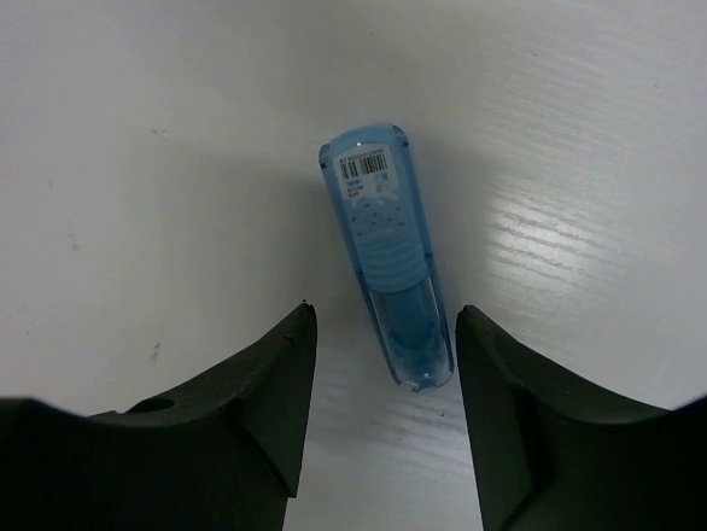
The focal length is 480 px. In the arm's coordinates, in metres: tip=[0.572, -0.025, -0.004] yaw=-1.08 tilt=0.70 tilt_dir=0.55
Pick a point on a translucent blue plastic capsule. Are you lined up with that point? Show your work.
Translucent blue plastic capsule: pixel (381, 223)
Going straight down, the gripper lands at: (386, 316)
Gap right in the picture ≈ 0.000 m
Gap up in the picture ≈ 0.030 m
Picture right, in the arm's axes = (cos(yaw), sin(yaw)) = (cos(-1.08), sin(-1.08)) = (0.471, -0.882)
Picture up, in the arm's axes = (-sin(yaw), cos(yaw)) = (0.882, 0.471)
Move = gap right × picture right + gap up × picture up = 0.000 × (0.471, -0.882) + 0.030 × (0.882, 0.471) = (0.026, 0.014) m
Goal = tip + move = (0.572, -0.025) + (0.026, 0.014) = (0.598, -0.011) m
Length of the move = √(0.026² + 0.014²) = 0.030 m
Lined up (within 0.02 m)? 0.030 ≥ 0.02, so no
